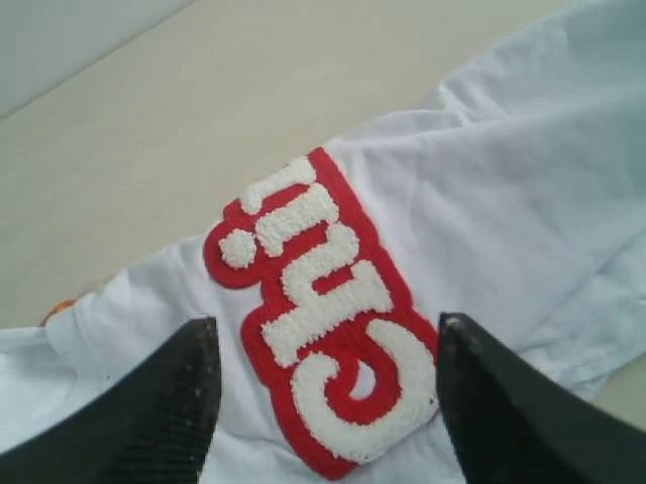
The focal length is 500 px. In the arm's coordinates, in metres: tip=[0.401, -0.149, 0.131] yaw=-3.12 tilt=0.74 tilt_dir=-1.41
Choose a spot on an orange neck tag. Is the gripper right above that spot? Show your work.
Orange neck tag: pixel (58, 307)
Going straight down, the gripper lands at: (362, 385)
Gap right in the image ≈ -0.194 m
Gap up in the image ≈ 0.051 m
Image right, in the arm's axes = (cos(yaw), sin(yaw)) = (cos(-3.12), sin(-3.12)) = (-1.000, -0.022)
Image up, in the arm's axes = (-sin(yaw), cos(yaw)) = (0.022, -1.000)
Move = gap right · image right + gap up · image up = -0.194 · (-1.000, -0.022) + 0.051 · (0.022, -1.000) = (0.195, -0.047) m
Goal = tip + move = (0.401, -0.149) + (0.195, -0.047) = (0.596, -0.196) m
Length of the move = √(0.195² + (-0.047)²) = 0.201 m
Lined up (within 0.02 m)? 0.201 ≥ 0.02, so no
